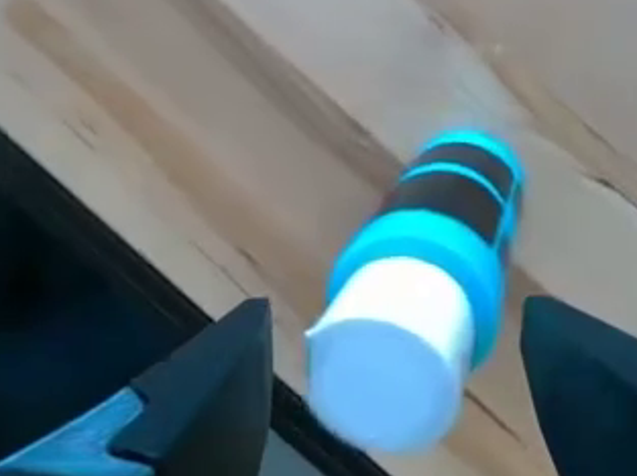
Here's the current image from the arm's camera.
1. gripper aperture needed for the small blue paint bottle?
3.2cm
